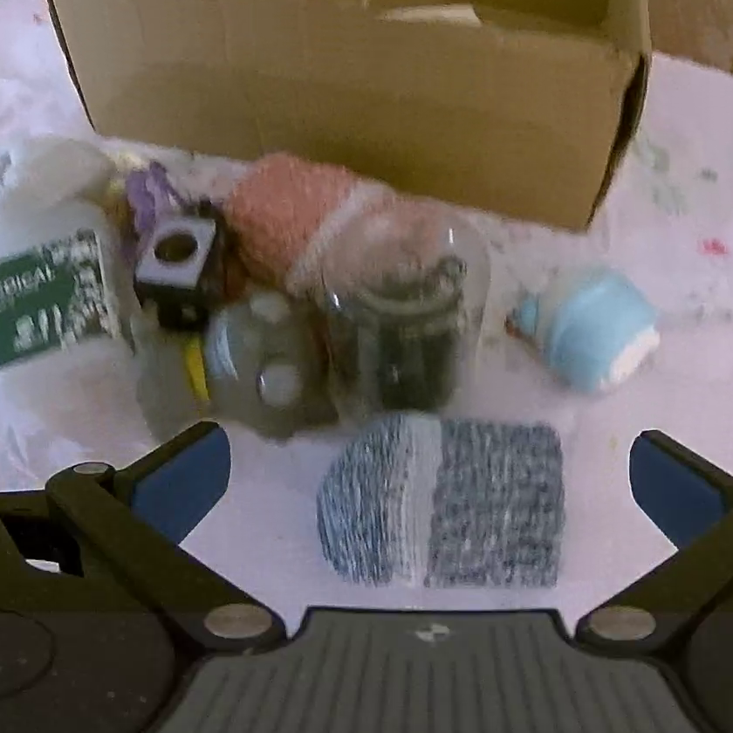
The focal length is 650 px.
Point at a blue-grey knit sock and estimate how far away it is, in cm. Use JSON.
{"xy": [427, 501], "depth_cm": 18.5}
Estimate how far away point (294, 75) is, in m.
0.28
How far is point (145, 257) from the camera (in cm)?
22.7
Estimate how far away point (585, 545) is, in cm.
21.6
